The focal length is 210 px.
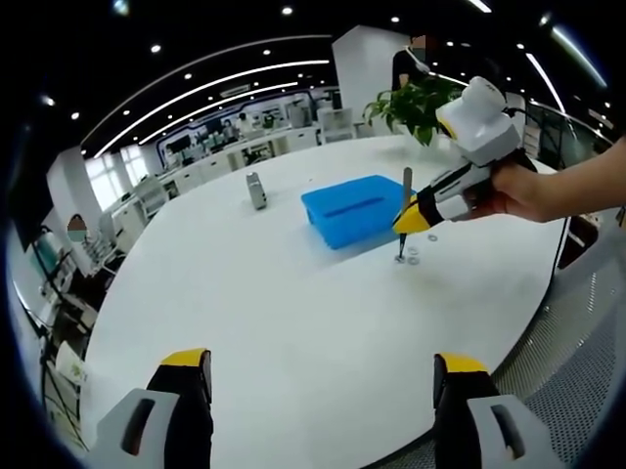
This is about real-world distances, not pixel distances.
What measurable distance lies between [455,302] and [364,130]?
306.0 cm

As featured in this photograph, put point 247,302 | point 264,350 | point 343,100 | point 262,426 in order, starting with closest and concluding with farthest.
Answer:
1. point 262,426
2. point 264,350
3. point 247,302
4. point 343,100

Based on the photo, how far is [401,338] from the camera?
18.1 centimetres

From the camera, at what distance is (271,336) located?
207 mm

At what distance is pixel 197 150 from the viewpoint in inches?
157.41

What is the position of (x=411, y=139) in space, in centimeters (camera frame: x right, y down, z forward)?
(32.2, -42.4, 62.9)

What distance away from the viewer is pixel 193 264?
1.115ft

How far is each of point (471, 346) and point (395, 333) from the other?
0.085 metres

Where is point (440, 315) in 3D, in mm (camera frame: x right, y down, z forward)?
(126, 66, 190)

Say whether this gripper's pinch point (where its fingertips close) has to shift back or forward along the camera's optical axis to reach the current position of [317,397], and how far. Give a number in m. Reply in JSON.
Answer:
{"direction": "forward", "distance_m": 0.035}

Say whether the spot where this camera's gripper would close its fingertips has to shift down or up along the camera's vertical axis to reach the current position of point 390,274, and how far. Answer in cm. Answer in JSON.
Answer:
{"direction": "up", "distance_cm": 3.3}

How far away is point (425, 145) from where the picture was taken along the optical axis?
1.914ft

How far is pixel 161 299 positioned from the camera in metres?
0.275

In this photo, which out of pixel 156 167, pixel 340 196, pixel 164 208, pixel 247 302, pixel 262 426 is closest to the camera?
pixel 262 426

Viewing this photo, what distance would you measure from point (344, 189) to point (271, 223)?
159mm

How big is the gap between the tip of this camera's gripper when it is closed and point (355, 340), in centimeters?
8.4

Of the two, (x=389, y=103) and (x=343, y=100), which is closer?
(x=389, y=103)

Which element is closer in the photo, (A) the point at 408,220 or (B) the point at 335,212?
(A) the point at 408,220

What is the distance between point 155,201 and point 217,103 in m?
3.846

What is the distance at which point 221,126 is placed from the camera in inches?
164.48

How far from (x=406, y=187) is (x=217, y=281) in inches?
11.62

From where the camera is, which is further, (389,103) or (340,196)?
(389,103)

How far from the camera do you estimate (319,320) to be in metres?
0.215

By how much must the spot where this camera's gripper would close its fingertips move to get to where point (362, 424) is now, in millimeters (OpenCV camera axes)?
(28, 81, 8)

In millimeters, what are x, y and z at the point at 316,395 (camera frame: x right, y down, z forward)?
(-7, 125, 151)

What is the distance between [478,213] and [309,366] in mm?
250

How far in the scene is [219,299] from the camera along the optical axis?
0.260m
